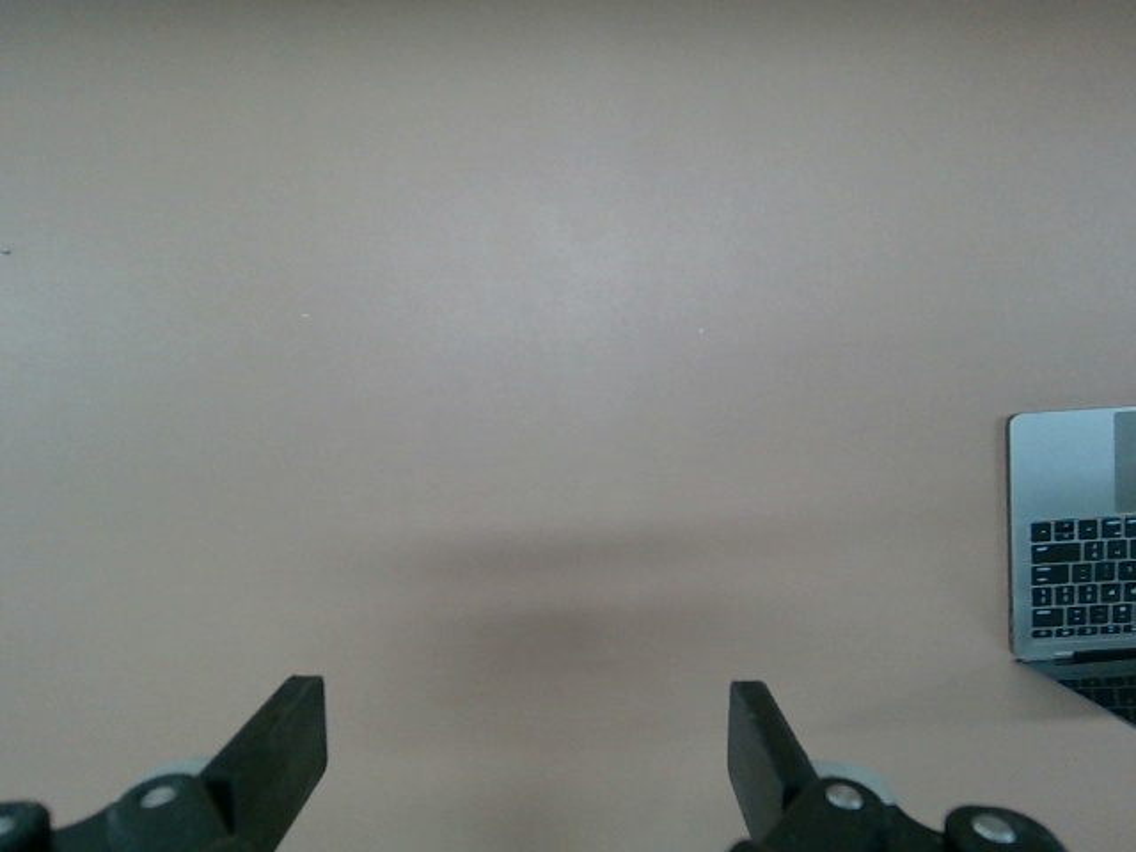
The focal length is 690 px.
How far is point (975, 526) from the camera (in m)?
0.576
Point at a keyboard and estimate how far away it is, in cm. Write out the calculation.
Position in the image: (1083, 558)
Endpoints: (1082, 518), (1084, 635)
Apparent span = √((1084 − 1082)² + (635 − 518)²) = 117 px
True span ≈ 10.0 cm
Depth = focal length × true span / apparent span = 690 × 10.0 / 117 = 59.0 cm
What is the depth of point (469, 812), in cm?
60.3
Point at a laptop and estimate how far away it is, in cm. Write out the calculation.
Position in the image: (1071, 457)
Endpoints: (1071, 410), (1071, 687)
Apparent span = 687 − 410 = 277 px
True span ≈ 23.0 cm
Depth = focal length × true span / apparent span = 690 × 23.0 / 277 = 57.3 cm
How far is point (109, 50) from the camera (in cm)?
56.1
